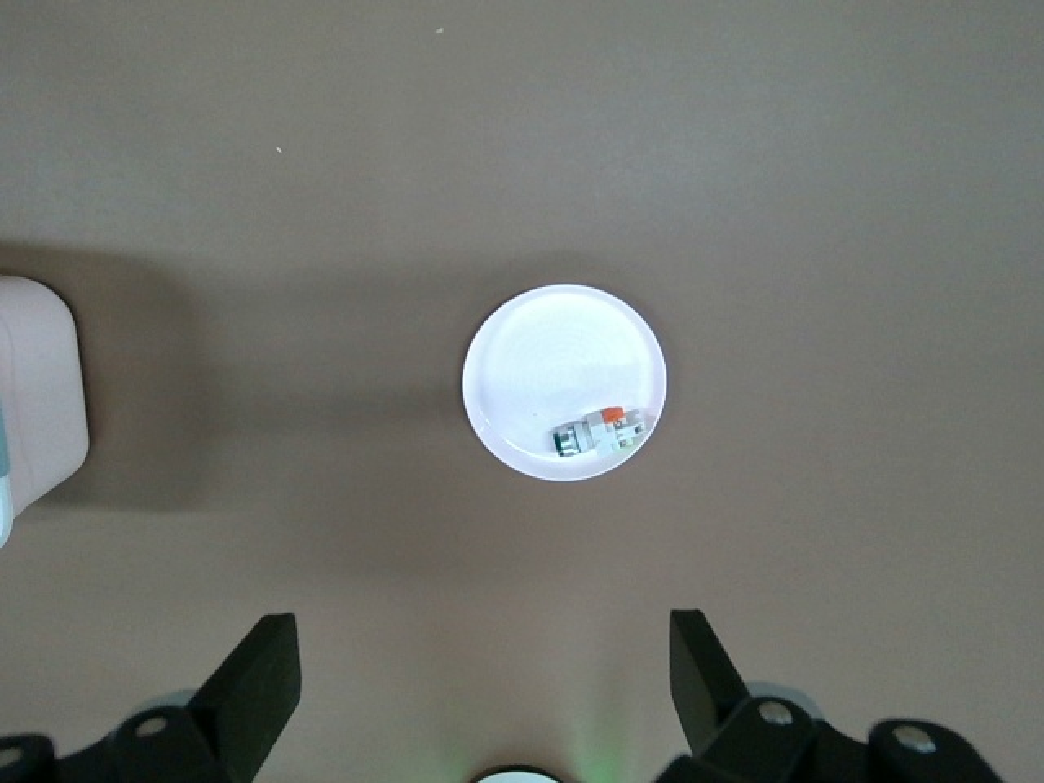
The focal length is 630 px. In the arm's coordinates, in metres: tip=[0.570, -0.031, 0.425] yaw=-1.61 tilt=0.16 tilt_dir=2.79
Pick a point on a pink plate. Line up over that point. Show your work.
Pink plate: at (539, 361)
Where the gripper would land: (531, 334)
Gap right in the image ≈ 0.007 m
Gap up in the image ≈ -0.026 m
Image right, in the arm's axes = (cos(yaw), sin(yaw)) = (cos(-1.61), sin(-1.61)) = (-0.039, -0.999)
Image up, in the arm's axes = (-sin(yaw), cos(yaw)) = (0.999, -0.039)
Move = gap right × image right + gap up × image up = 0.007 × (-0.039, -0.999) + (-0.026) × (0.999, -0.039) = (-0.026, -0.006) m
New position = tip + move = (0.570, -0.031) + (-0.026, -0.006) = (0.544, -0.037) m
Length of the move = √((-0.026)² + (-0.006)²) = 0.027 m
Lined up already (within 0.02 m)? 0.027 ≥ 0.02, so no
